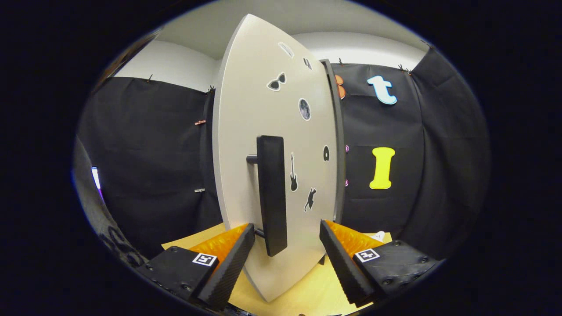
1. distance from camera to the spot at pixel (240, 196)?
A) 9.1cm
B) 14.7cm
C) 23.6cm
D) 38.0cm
B
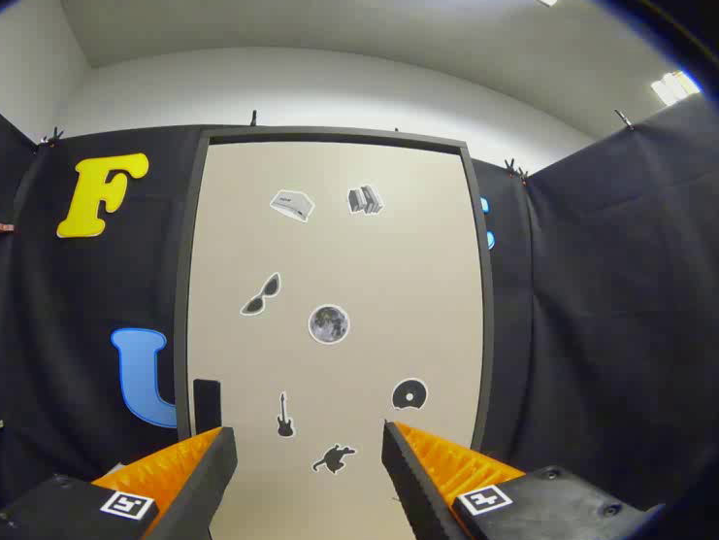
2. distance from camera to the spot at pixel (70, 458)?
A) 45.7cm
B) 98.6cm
A
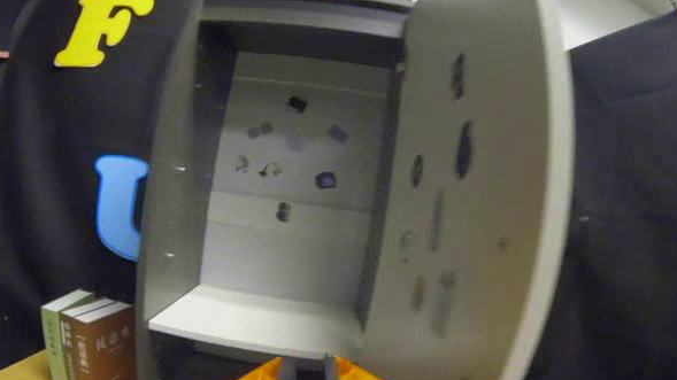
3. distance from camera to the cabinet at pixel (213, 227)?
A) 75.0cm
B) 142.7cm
A
